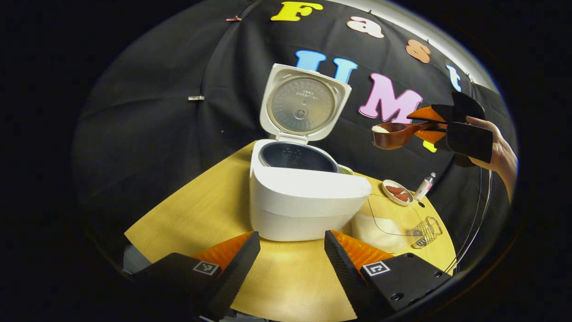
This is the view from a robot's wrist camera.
The tabletop @ (187, 214) lies at a distance from the plate @ (397, 192) of about 857 mm.
The spot at pixel (382, 119) lies at a distance from the dark inner pot @ (296, 156) of about 575 mm.
The spot at pixel (253, 57) lies at a distance from the spot at pixel (409, 149) of about 1091 mm.
